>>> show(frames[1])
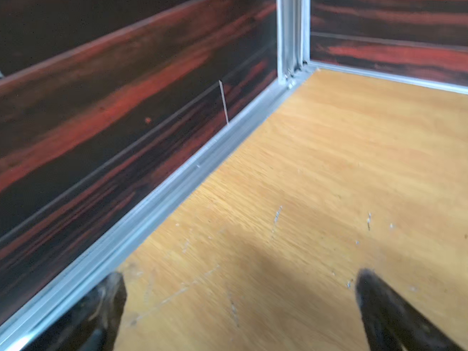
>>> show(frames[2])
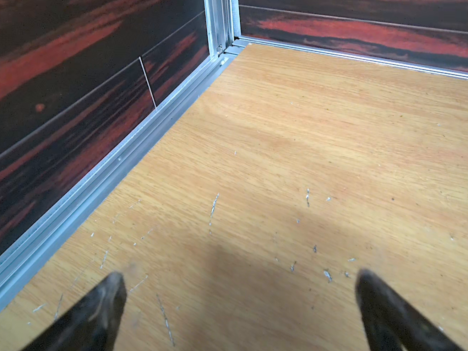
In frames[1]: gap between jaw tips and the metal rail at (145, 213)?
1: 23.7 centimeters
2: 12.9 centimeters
1: 23.7 centimeters
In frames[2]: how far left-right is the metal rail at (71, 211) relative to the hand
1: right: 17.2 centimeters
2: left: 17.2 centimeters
2: left: 17.2 centimeters
